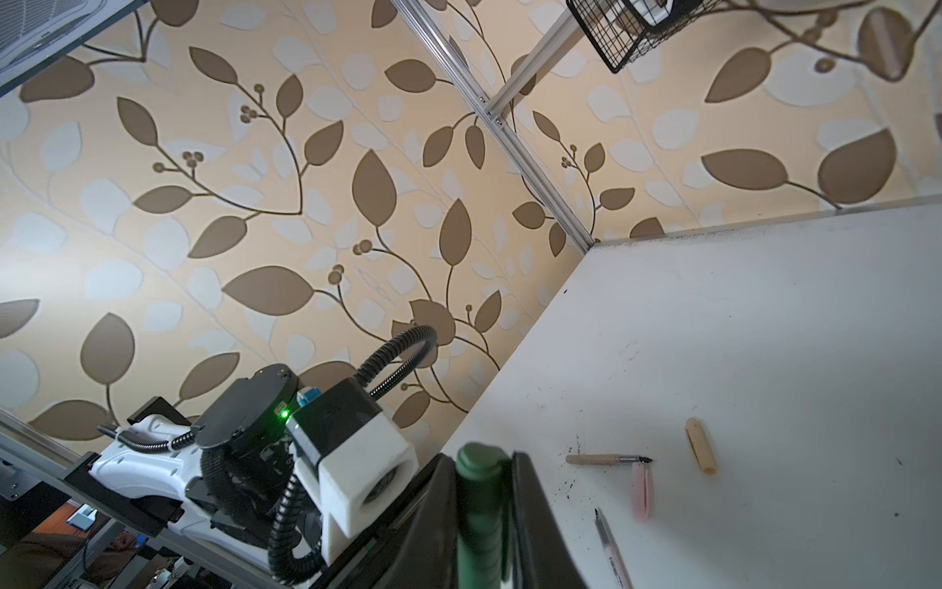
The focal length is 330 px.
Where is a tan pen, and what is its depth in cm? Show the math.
Location: (577, 459)
Edge pixels: (565, 459), (651, 459)
Size in the image = 651 − 565 = 86 px
Real size ≈ 11.6 cm
Distance = focal length × real size / size in the image = 330 × 11.6 / 86 = 44.5 cm
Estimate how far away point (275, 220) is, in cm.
67.0
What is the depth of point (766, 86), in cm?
42.5
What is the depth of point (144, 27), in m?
0.584
